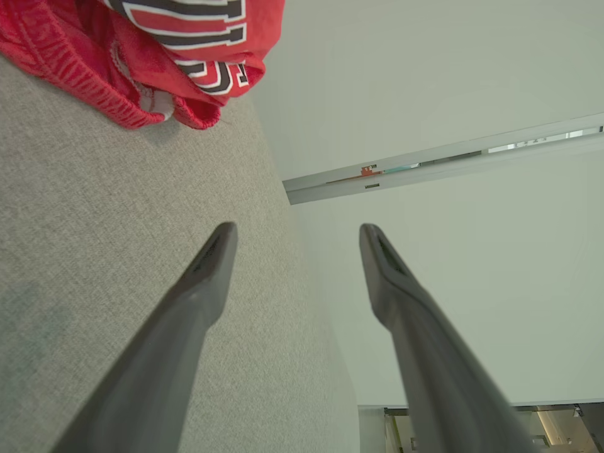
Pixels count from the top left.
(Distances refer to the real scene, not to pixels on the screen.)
pixel column 257, row 201 ↔ pixel column 380, row 166 distance: 484 mm
depth excess of pixel column 552, row 379 over pixel column 0, row 123: 924 mm
sensor-to-pixel column 380, row 166 distance: 740 mm
range to pixel column 436, row 157: 713 mm
pixel column 338, row 311 camera depth: 1024 mm
pixel column 68, row 383 range from camera: 132 mm
pixel column 257, row 201 range from camera: 336 mm
Euclidean distance pixel column 338, row 311 to pixel column 552, row 379: 757 mm
